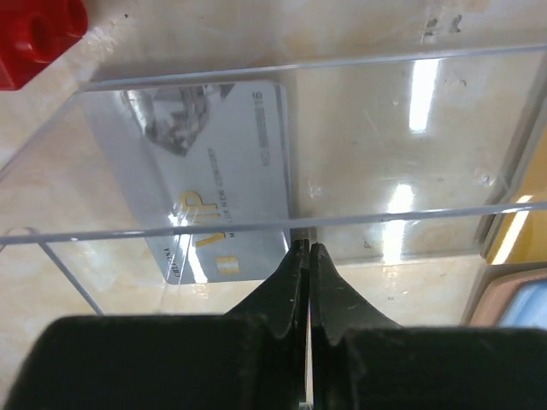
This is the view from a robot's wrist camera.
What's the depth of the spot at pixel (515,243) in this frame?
~14.3cm.
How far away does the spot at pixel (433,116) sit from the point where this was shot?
~11.3cm.
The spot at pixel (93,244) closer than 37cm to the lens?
Yes.
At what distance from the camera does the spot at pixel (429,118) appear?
~11.3cm.
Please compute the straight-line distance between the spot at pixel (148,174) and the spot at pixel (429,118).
~9.6cm.
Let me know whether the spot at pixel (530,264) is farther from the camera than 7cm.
Yes.
